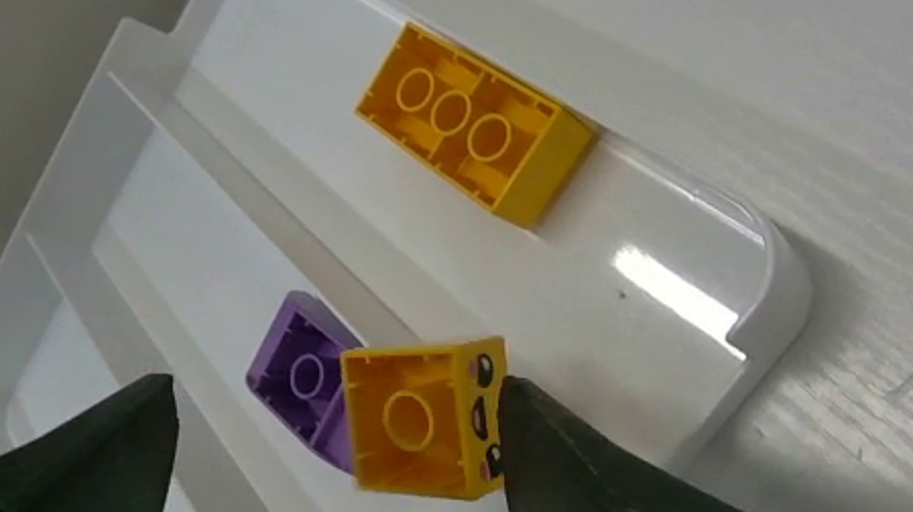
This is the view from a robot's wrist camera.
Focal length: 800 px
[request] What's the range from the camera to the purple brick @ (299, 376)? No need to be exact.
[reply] 24 cm
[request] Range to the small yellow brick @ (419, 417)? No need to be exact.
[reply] 17 cm
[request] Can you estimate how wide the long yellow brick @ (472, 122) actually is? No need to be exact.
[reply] 3 cm
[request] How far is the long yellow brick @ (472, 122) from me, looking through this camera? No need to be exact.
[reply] 22 cm
